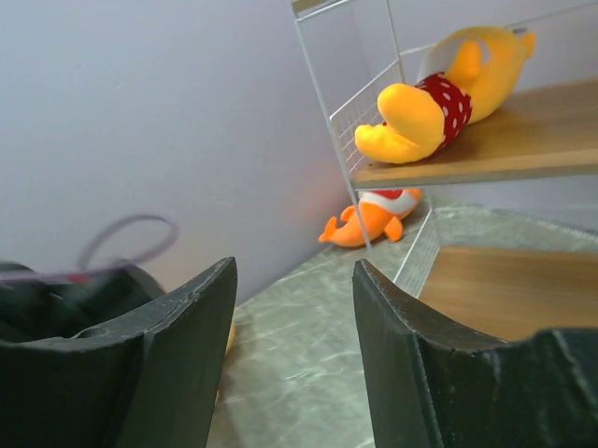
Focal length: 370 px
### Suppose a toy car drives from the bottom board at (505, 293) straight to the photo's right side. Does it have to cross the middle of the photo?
No.

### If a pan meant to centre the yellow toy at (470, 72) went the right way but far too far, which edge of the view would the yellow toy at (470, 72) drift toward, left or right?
Left.

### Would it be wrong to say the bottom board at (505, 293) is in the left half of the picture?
Yes.

